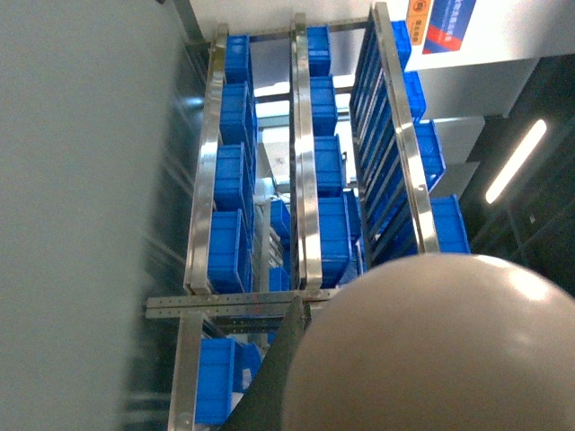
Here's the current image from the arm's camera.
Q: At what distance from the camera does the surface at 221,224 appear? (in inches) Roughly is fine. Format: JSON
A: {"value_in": 72}
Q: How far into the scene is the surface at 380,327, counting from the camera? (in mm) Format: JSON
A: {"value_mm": 74}
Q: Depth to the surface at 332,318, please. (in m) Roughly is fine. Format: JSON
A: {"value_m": 0.08}
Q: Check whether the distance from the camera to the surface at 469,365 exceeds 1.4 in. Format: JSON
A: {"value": true}
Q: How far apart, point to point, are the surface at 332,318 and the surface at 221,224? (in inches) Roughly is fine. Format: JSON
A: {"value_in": 71}
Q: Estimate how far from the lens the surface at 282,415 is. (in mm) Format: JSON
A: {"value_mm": 77}
